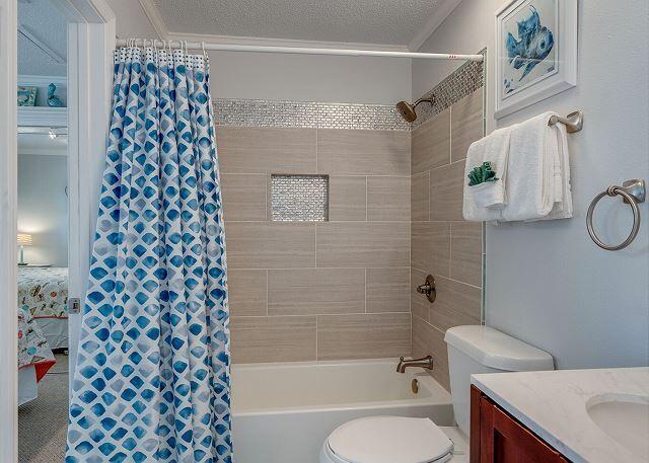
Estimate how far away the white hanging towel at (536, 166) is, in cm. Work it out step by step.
Opposite edges: (534, 116), (538, 220)
Actual span ~ 33.0 cm
Span in the image = sqrt((538 - 534)**2 + (220 - 116)**2) = 104 px
Focal length ~ 440 px
Depth = focal length * actual span / span in the image = 440 * 33.0 / 104 = 139.6 cm
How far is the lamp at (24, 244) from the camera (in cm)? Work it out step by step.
Opposite edges: (25, 232), (25, 265)
Actual span ~ 33.5 cm
Span in the image = 265 - 232 = 33 px
Depth = focal length * actual span / span in the image = 440 * 33.5 / 33 = 446.7 cm
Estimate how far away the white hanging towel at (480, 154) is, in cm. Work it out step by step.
Opposite edges: (494, 130), (486, 221)
Actual span ~ 34.5 cm
Span in the image = sqrt((494 - 486)**2 + (221 - 130)**2) = 91 px
Depth = focal length * actual span / span in the image = 440 * 34.5 / 91 = 166.8 cm
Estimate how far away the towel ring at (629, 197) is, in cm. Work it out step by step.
Opposite edges: (614, 185), (614, 251)
Actual span ~ 17.2 cm
Span in the image = 251 - 185 = 66 px
Depth = focal length * actual span / span in the image = 440 * 17.2 / 66 = 114.7 cm
